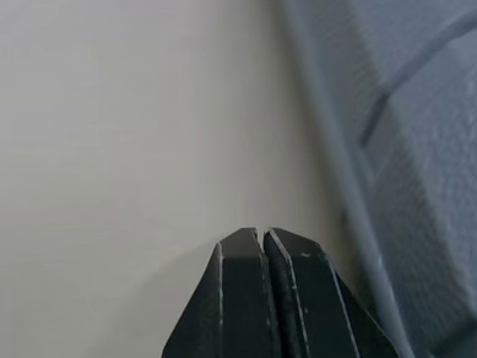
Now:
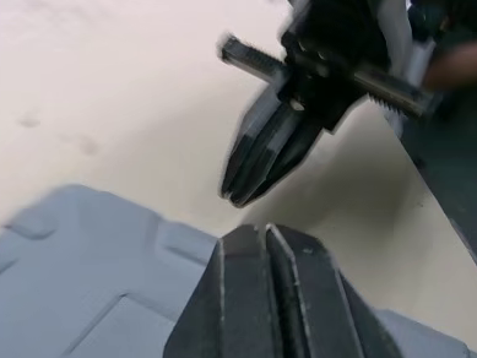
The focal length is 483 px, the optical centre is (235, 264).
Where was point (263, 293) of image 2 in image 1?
on the gripper
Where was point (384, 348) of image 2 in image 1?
on the gripper
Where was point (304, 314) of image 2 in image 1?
on the gripper
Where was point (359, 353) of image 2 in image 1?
on the gripper
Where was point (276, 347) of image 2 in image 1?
on the gripper
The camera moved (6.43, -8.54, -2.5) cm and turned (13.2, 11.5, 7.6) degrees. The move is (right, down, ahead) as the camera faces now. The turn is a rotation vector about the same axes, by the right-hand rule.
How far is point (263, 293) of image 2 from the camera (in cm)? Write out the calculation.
Same point in image 1: it moves with the camera, so can't triangulate
Estimated depth ≈ 6.8 cm
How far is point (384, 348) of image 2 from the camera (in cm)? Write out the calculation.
Same point in image 1: it moves with the camera, so can't triangulate
Estimated depth ≈ 6.4 cm
